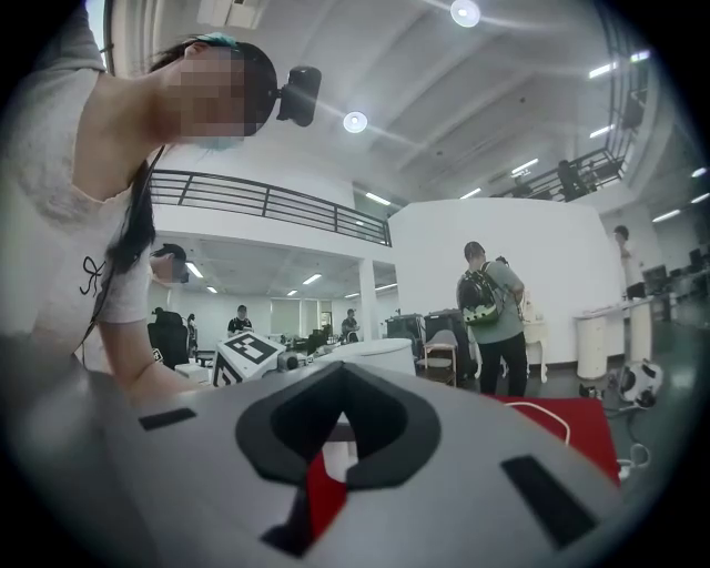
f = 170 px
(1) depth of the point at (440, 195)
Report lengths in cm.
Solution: About 510.4 cm from the camera.
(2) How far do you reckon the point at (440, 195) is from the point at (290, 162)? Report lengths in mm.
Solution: That's roughly 4896 mm.
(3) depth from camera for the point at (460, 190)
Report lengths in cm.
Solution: Somewhere near 482.1 cm.
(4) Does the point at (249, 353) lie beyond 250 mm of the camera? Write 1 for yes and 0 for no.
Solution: 0
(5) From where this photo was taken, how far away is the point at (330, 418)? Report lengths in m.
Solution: 0.085 m from the camera.
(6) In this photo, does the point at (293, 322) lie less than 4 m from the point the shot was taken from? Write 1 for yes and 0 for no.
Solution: 0
